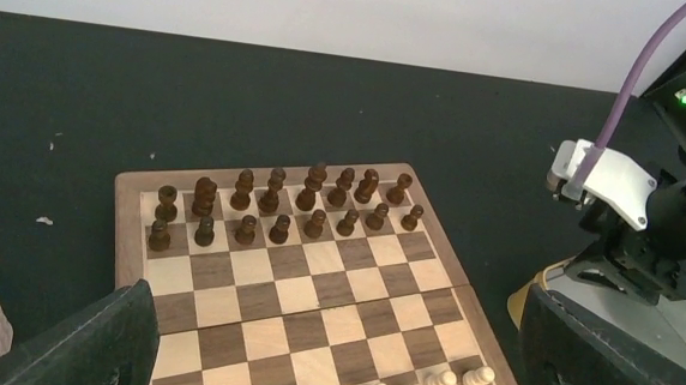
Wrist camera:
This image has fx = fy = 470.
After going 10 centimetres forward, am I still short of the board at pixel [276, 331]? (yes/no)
yes
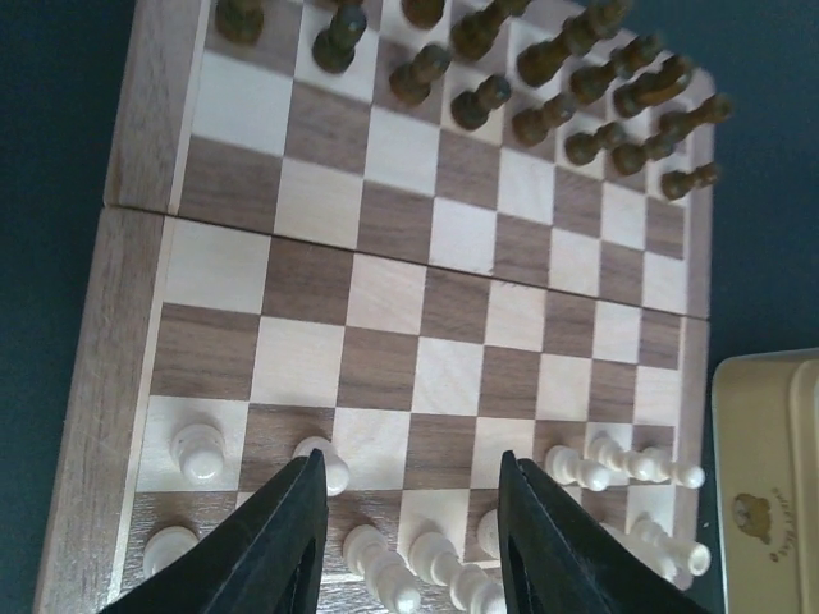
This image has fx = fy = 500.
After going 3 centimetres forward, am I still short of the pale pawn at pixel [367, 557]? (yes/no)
yes
